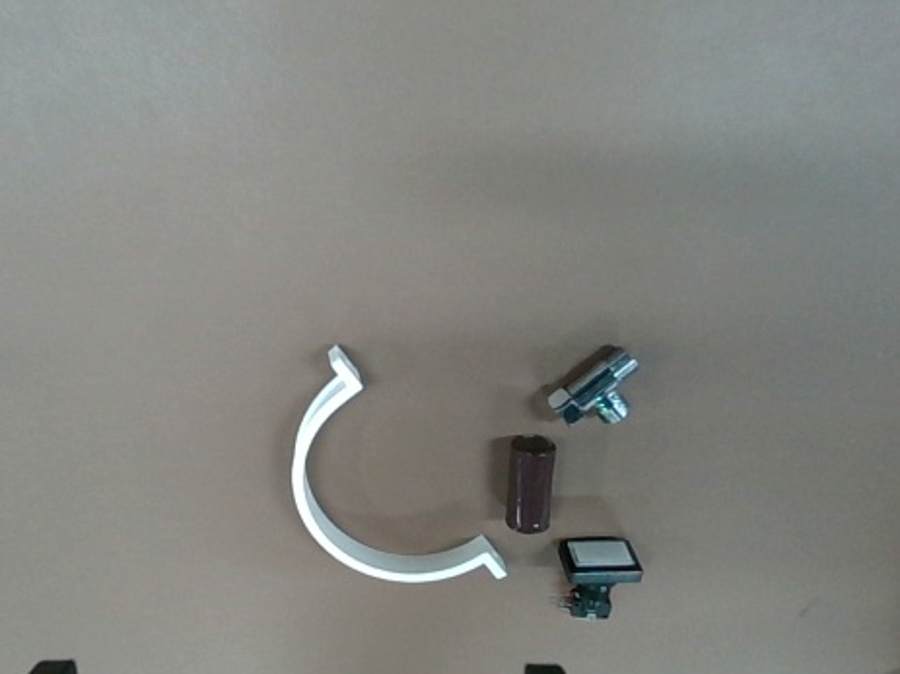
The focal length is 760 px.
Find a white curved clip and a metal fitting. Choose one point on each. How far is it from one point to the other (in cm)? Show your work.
White curved clip: pixel (473, 554), depth ~ 53.0 cm
Metal fitting: pixel (589, 389), depth ~ 47.5 cm
Offset across the image ~ 13.1 cm
Depth offset = 53.0 - 47.5 = 5.5 cm
Total distance = sqrt(offset across the image**2 + depth offset**2) = sqrt(13.1**2 + 5.5**2) = 14.2 cm
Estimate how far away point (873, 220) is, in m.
0.46
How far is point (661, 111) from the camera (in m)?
0.43
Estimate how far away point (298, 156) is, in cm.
44.1
